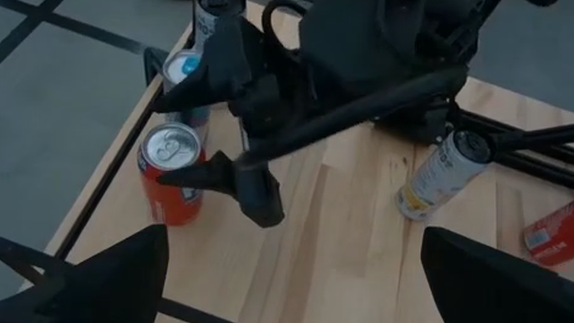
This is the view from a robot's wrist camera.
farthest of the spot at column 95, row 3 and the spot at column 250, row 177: the spot at column 95, row 3
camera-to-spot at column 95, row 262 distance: 7.7 centimeters
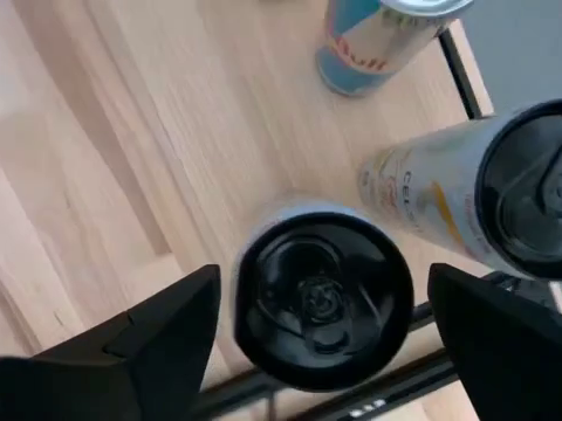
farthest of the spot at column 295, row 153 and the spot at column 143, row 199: the spot at column 143, row 199
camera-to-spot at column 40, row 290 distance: 31.1 centimeters
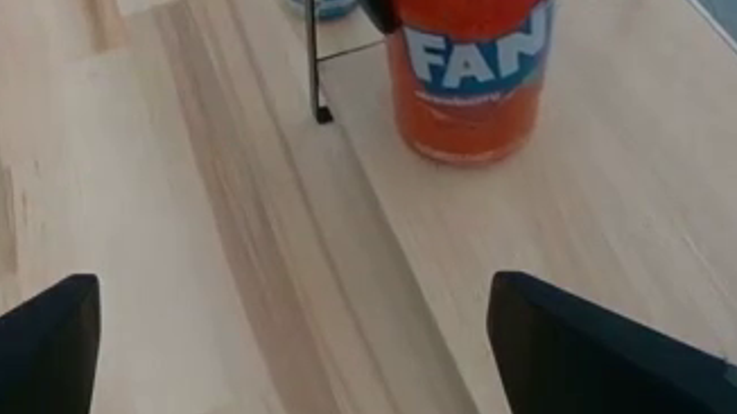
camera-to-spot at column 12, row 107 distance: 42.3 centimeters
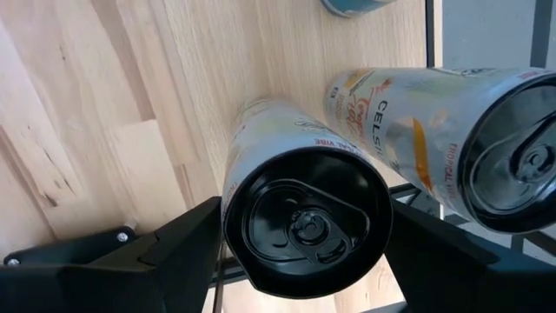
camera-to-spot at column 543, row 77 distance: 8.4 centimeters
